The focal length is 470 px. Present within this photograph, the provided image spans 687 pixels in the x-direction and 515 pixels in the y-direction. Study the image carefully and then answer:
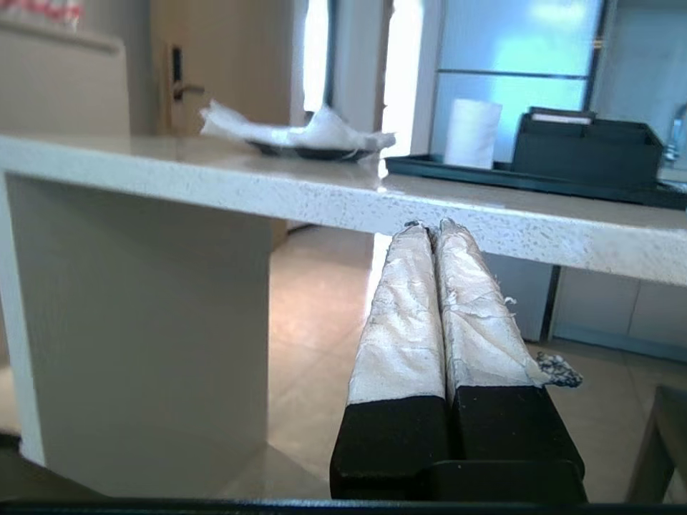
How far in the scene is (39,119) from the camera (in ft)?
5.648

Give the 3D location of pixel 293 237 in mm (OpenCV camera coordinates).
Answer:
(-355, -148, 3516)

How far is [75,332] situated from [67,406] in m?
0.124

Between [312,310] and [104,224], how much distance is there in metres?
1.566

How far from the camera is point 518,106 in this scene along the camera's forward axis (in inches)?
73.80

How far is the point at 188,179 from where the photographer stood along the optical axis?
1.614 feet

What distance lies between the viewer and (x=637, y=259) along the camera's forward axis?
335 millimetres

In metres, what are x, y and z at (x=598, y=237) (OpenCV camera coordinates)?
(0.200, -0.016, 0.344)

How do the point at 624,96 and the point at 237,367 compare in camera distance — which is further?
the point at 624,96

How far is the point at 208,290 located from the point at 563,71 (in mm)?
1614

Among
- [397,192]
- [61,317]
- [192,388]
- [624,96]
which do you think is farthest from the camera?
[624,96]

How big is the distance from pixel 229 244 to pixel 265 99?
211.3 cm

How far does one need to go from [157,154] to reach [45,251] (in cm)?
26.9

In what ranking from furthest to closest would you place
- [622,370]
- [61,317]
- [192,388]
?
[622,370] > [192,388] > [61,317]

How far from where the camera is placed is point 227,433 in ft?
3.933

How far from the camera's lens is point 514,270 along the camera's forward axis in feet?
6.758

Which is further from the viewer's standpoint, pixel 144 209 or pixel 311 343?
pixel 311 343

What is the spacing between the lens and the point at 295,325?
6.991ft

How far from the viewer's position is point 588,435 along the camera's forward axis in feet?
4.701

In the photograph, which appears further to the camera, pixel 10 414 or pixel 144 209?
pixel 10 414

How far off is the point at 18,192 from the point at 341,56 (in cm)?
410.5

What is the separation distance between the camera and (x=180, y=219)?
916 millimetres

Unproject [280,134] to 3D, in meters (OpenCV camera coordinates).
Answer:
(-0.082, -0.168, 0.642)
